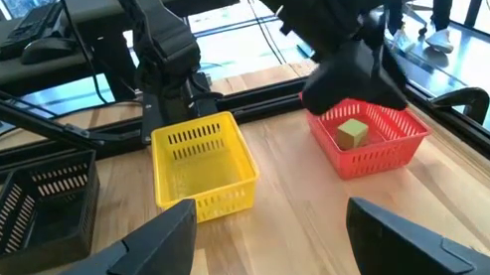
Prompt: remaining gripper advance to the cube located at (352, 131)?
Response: 31.8cm

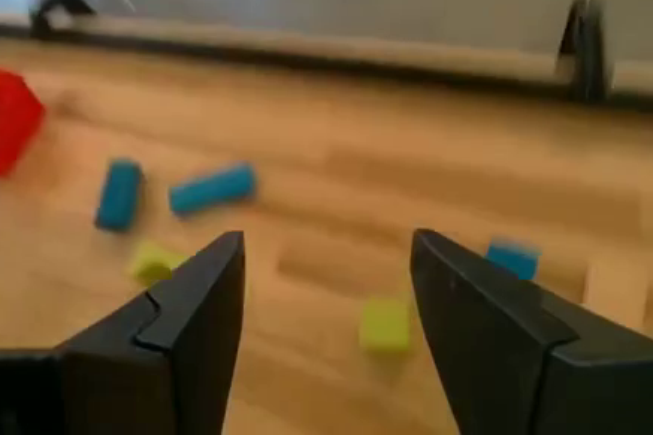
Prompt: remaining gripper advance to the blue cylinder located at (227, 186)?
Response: 28.3cm

